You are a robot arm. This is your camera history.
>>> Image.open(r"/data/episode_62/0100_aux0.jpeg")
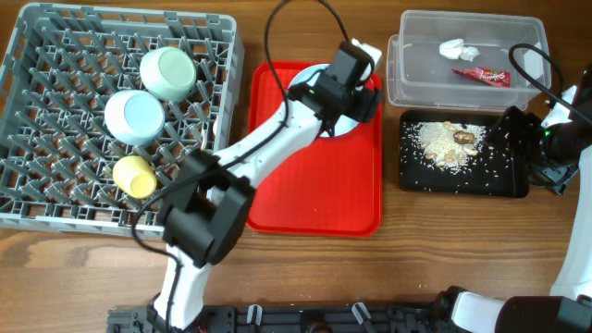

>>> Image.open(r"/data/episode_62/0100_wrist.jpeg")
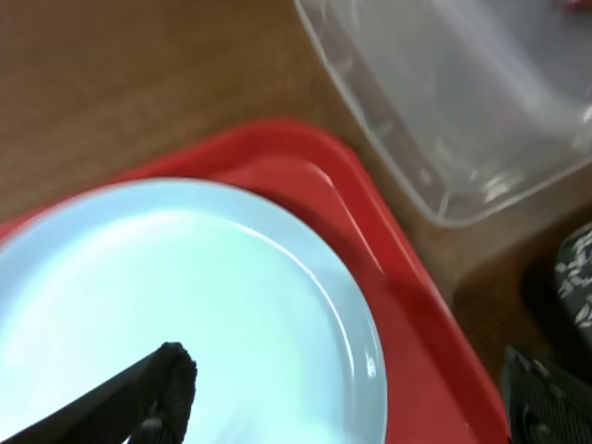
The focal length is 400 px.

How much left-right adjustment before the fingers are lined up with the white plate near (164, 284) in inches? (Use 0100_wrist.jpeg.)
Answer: 3.3 to the left
